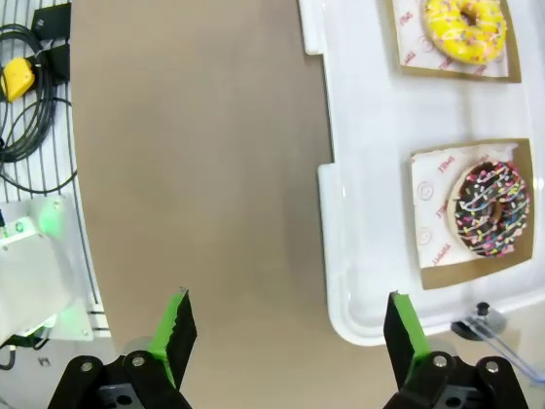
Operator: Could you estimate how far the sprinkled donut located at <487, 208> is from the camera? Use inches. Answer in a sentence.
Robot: Seen from the camera, the sprinkled donut located at <487, 208> lies at a depth of 11.4 inches.
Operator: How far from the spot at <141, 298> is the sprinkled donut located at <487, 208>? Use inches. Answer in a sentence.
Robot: Measured point to point, the sprinkled donut located at <487, 208> and the spot at <141, 298> are 14.0 inches apart.
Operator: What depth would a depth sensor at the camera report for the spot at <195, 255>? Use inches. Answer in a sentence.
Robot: The spot at <195, 255> lies at roughly 13.3 inches from the camera.
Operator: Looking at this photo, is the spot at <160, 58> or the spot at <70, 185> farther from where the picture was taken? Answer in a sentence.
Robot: Ranking the spot at <160, 58> and the spot at <70, 185> by depth, the farther comes out as the spot at <70, 185>.
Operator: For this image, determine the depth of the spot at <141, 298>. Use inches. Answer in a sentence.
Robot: The distance from the camera to the spot at <141, 298> is 13.5 inches.
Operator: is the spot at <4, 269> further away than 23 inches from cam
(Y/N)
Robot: N
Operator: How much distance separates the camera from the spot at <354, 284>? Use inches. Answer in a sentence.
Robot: Seen from the camera, the spot at <354, 284> lies at a depth of 13.0 inches.
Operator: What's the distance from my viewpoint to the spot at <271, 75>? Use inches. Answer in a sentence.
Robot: From the lens, the spot at <271, 75> is about 12.4 inches away.
